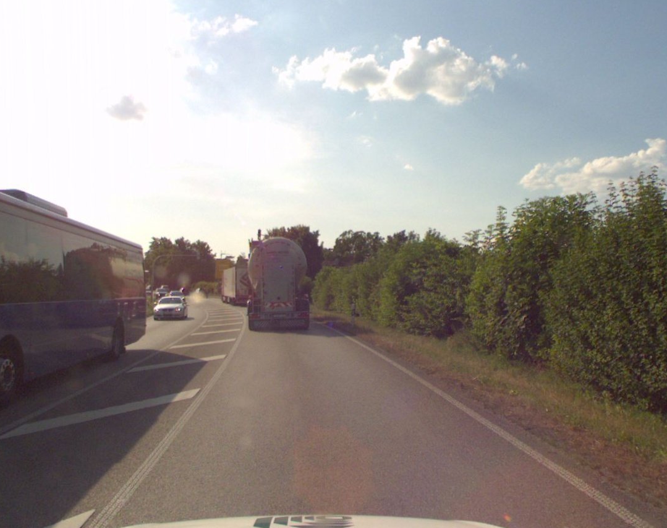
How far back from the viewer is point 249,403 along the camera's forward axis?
8263mm

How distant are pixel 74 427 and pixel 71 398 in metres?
2.16

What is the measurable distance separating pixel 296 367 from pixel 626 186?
665cm

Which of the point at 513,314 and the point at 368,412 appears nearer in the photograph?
the point at 368,412

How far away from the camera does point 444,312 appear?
62.9ft

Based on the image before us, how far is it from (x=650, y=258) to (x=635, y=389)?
1.70m

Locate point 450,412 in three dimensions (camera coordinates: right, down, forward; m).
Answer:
(1.42, 1.84, 7.52)

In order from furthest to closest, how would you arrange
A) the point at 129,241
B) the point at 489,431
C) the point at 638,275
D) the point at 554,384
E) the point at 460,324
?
the point at 460,324, the point at 129,241, the point at 554,384, the point at 638,275, the point at 489,431

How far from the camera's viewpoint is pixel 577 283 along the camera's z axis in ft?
32.3

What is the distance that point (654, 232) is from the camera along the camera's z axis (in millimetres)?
8043

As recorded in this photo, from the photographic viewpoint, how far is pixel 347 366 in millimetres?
12108

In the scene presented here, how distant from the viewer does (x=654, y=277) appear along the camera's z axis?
26.5 feet

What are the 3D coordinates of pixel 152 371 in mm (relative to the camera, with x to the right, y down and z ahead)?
(-3670, 2132, 11677)

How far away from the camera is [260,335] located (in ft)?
69.3

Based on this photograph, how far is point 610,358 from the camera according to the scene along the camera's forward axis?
870 centimetres

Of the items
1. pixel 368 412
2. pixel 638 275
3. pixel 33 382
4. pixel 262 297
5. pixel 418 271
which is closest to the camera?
pixel 368 412

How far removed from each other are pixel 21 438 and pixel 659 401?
768cm

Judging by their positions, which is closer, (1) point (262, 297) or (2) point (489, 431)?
(2) point (489, 431)

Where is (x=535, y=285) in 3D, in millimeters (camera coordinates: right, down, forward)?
(3936, 441, 12198)

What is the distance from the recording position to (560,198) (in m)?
13.4

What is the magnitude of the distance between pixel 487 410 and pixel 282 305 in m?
16.7

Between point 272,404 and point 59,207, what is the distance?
18.2 ft

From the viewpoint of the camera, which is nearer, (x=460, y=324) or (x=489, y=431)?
(x=489, y=431)
